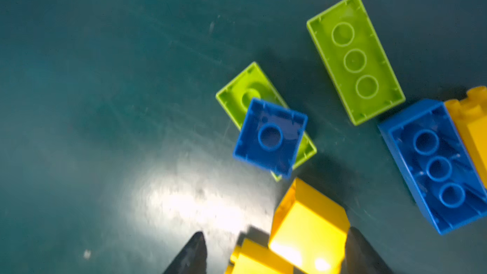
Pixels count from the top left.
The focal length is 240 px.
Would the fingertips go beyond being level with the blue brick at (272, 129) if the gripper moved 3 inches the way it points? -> yes
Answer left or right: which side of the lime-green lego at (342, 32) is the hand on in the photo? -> left
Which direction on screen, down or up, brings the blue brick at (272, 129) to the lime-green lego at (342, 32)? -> up
